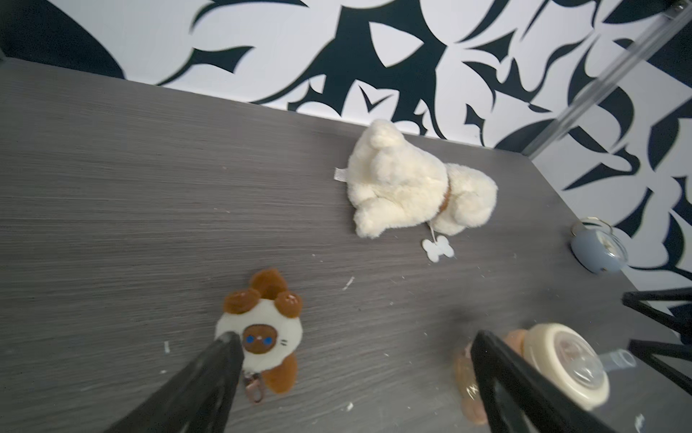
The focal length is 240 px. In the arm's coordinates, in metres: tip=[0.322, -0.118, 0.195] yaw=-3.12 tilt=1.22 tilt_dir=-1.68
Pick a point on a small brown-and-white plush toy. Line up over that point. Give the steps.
Small brown-and-white plush toy: pixel (262, 338)
Where the gripper would land: (287, 398)
Error right in the picture ~ -0.033 m
Error up in the picture ~ 0.035 m
Picture right, in the arm's axes = (cos(yaw), sin(yaw)) = (cos(-3.12), sin(-3.12)) = (-1.000, -0.022)
Picture up, in the arm's axes = (-sin(yaw), cos(yaw)) = (0.022, -1.000)
Move = error right * picture right + error up * picture up = -0.033 * (-1.000, -0.022) + 0.035 * (0.022, -1.000) = (0.034, -0.034) m
Goal = tip + move = (0.322, -0.118) + (0.034, -0.034) = (0.356, -0.152) m
Distance to move = sqrt(0.034**2 + (-0.034)**2) = 0.048 m
Lined up to begin with (within 0.02 m)? 0.048 >= 0.02, so no
